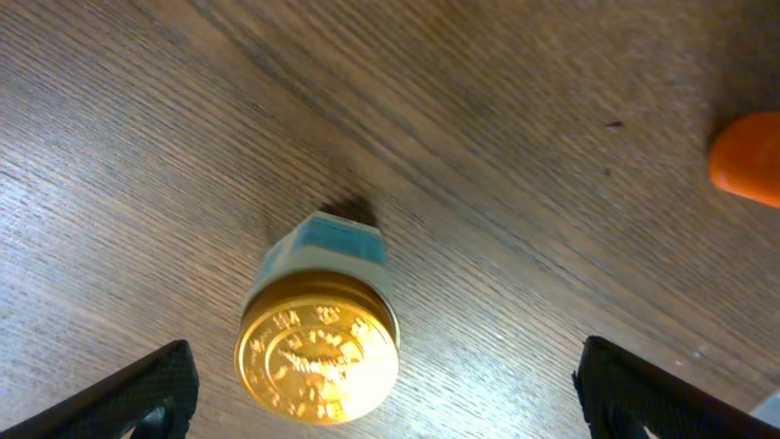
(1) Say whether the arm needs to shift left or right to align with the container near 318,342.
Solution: left
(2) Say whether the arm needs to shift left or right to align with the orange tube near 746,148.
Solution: right
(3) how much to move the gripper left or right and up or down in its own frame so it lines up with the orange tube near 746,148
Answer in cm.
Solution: right by 11.3 centimetres and up by 3.8 centimetres
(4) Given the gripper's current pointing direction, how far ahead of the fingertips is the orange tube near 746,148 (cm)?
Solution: 5.1 centimetres
